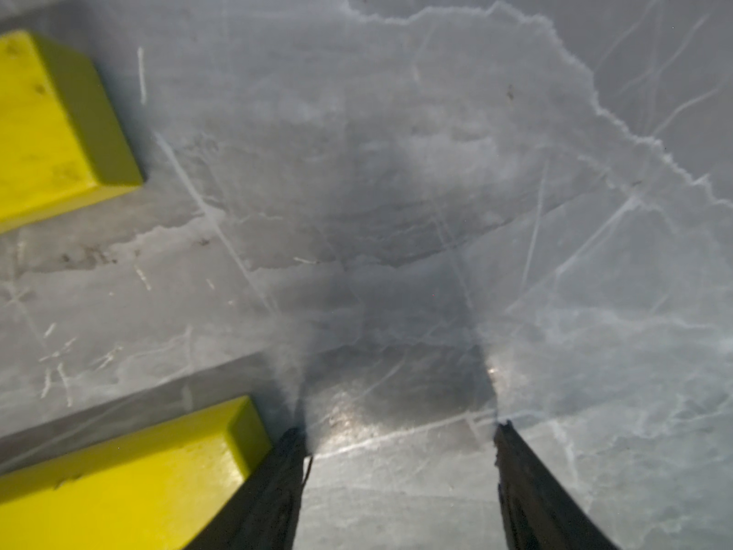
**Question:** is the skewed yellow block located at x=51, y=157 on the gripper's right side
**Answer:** no

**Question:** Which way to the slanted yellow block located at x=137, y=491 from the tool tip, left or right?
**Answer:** left

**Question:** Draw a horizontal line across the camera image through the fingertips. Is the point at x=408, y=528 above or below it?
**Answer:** below

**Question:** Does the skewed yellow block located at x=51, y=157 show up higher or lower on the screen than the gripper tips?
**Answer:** higher

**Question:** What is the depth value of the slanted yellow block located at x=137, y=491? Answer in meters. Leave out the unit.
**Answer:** 0.082

